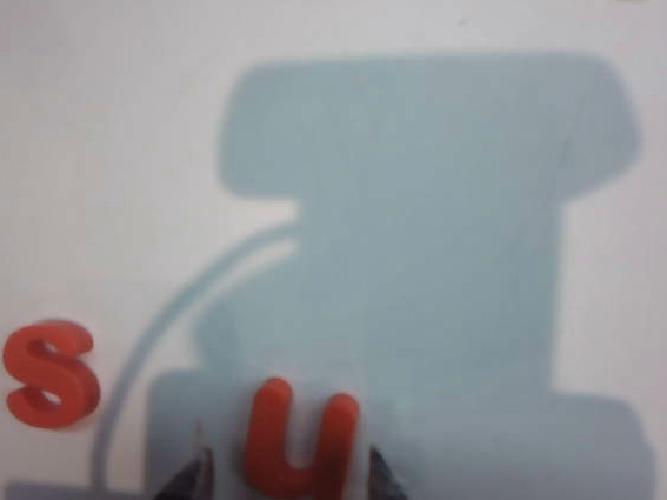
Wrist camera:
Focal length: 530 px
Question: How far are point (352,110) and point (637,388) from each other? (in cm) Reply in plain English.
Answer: Somewhere around 7.8 centimetres.

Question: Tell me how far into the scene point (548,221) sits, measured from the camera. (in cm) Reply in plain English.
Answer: Around 10.4 centimetres.

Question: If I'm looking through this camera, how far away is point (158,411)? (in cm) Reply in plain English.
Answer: Its depth is about 11.9 centimetres.

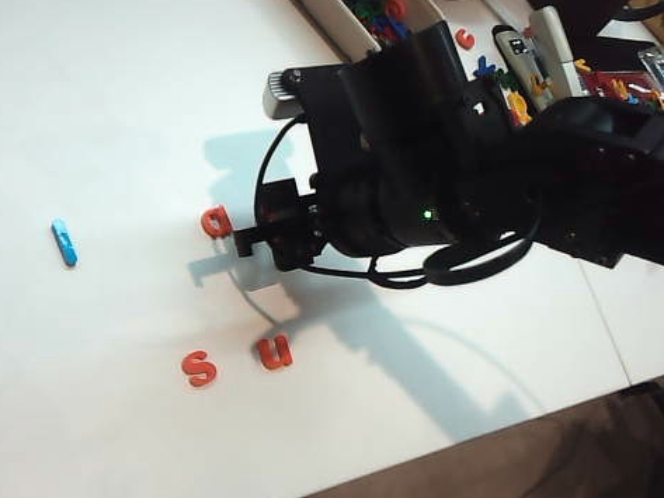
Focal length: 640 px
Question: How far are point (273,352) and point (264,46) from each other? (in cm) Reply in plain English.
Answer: Somewhere around 28.7 centimetres.

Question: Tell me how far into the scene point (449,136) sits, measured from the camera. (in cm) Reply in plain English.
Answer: Around 31.3 centimetres.

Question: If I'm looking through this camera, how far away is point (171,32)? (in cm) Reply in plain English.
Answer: Its depth is about 54.4 centimetres.

